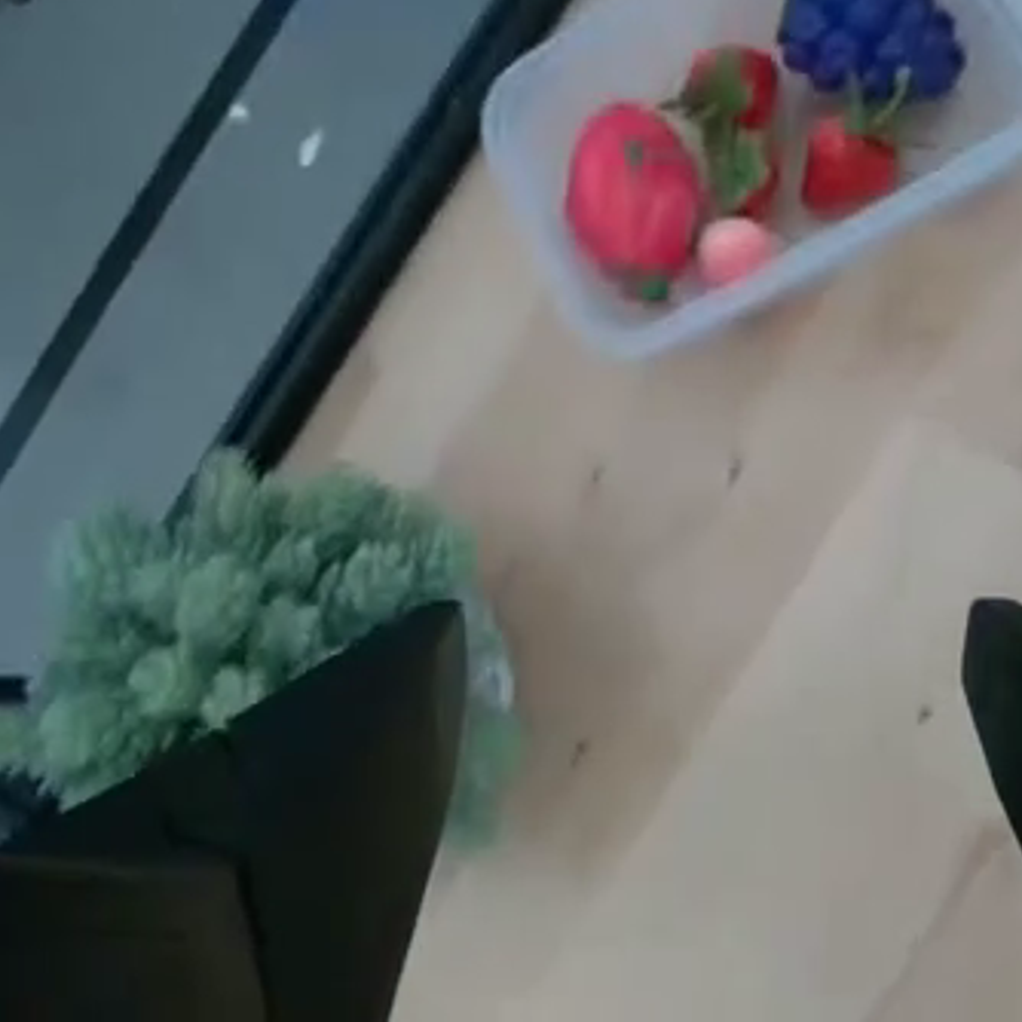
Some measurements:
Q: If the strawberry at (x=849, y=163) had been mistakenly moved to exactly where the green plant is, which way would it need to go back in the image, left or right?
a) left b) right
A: b)
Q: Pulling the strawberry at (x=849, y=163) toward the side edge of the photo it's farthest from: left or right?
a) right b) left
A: b)
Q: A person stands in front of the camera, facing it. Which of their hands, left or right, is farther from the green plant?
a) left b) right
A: a)
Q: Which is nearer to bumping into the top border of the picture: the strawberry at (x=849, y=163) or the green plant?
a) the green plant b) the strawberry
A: b)
